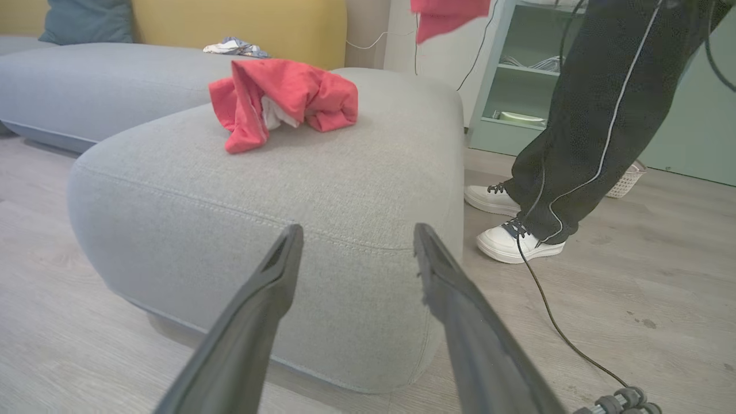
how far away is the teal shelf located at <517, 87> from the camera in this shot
1.409m.
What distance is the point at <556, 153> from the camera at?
0.658m.
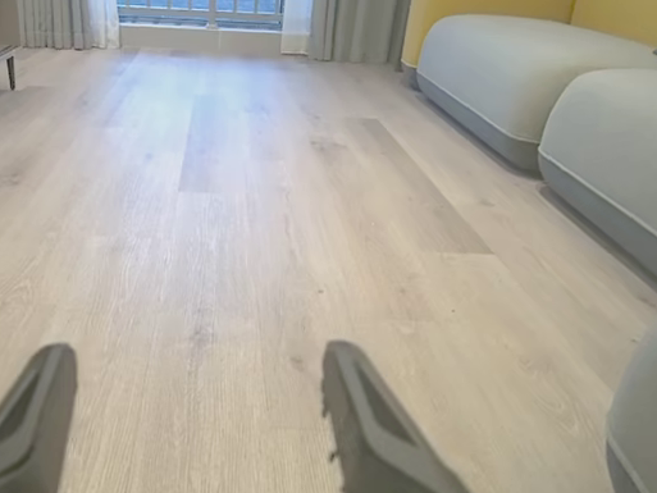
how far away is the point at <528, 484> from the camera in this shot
0.822m.
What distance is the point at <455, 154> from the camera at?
2.138m.
